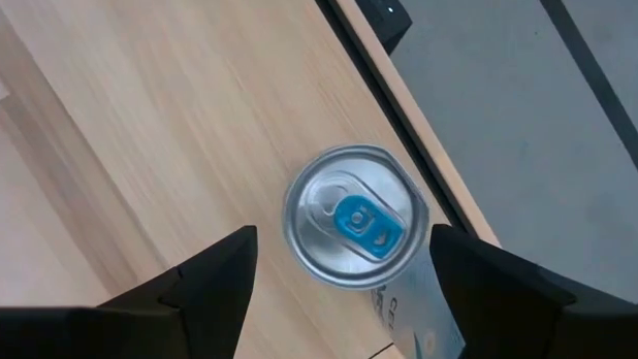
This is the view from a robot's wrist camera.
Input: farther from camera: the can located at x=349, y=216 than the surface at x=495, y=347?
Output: yes
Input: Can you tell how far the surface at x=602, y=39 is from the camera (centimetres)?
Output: about 127.4 cm
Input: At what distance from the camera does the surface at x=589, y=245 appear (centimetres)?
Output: about 127.3 cm
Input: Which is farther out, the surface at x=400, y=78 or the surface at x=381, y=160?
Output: the surface at x=400, y=78
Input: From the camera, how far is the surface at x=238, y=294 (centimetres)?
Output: about 8.7 cm
